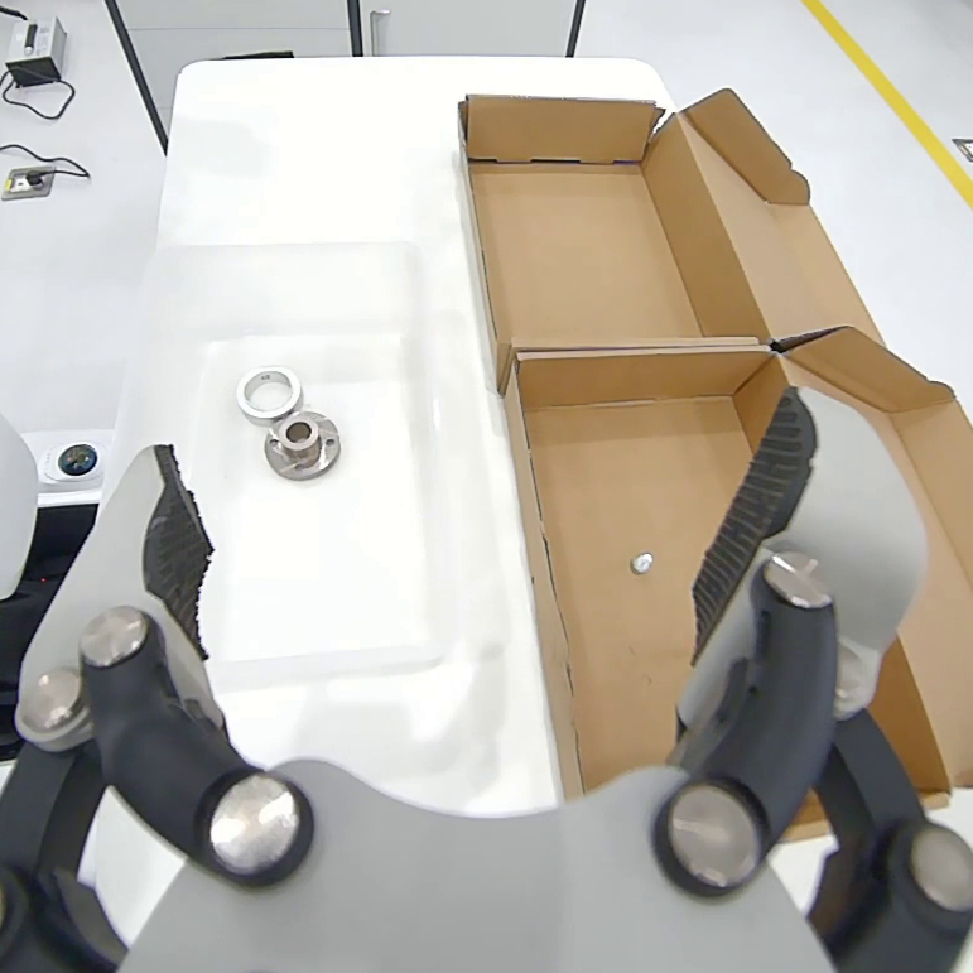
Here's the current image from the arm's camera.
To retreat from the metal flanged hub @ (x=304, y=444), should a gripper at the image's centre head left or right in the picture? right
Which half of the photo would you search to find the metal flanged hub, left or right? left
